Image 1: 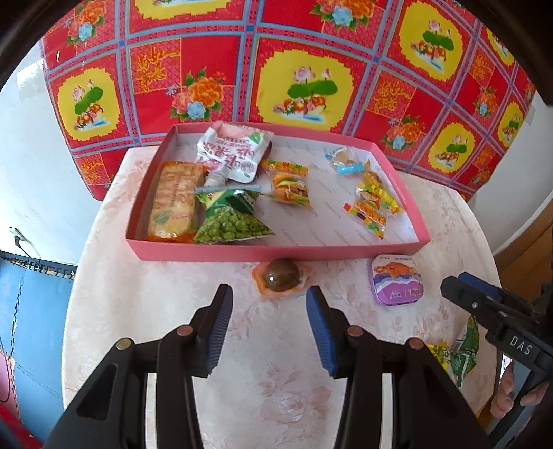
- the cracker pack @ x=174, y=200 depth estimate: 16 cm
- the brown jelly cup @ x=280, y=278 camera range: 15 cm
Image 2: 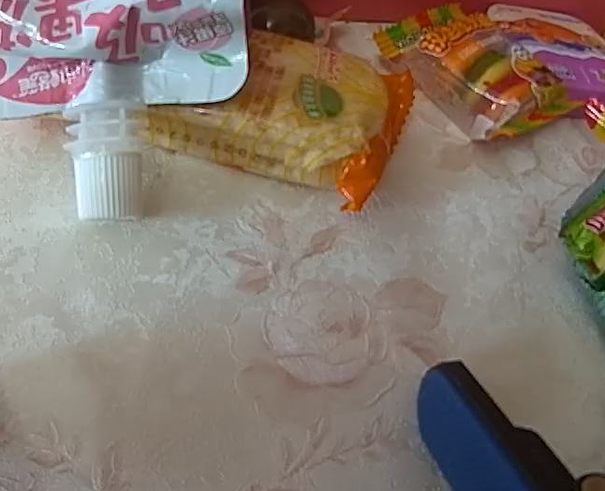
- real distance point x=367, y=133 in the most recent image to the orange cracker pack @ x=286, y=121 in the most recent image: 2 cm
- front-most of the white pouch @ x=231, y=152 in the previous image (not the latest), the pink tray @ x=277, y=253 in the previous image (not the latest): the pink tray
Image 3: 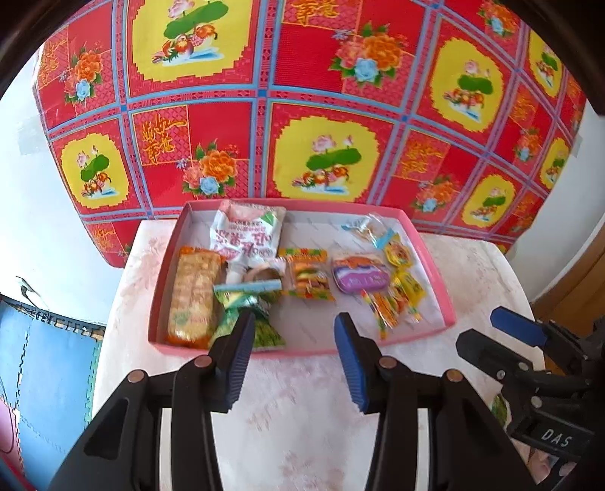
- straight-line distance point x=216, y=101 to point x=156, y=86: 7 cm
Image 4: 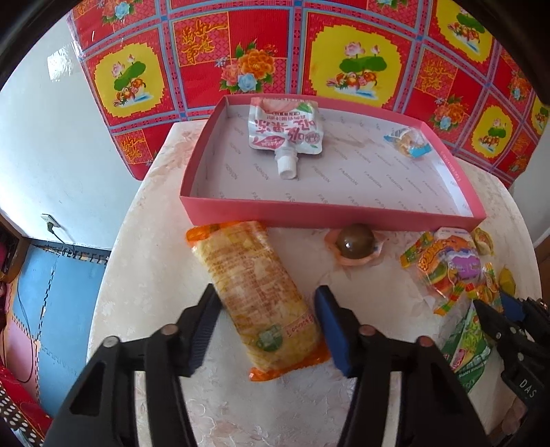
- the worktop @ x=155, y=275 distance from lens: 13 cm
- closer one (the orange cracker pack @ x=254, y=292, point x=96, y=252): the orange cracker pack @ x=254, y=292
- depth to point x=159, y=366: 5 cm
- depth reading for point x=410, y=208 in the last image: 16 cm
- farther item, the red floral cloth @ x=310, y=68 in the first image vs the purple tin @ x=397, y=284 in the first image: the red floral cloth
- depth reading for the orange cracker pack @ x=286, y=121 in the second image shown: 13 cm
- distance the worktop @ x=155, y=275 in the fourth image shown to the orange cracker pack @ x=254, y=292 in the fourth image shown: 7 cm
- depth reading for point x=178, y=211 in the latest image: 15 cm
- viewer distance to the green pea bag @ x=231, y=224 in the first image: 15 cm
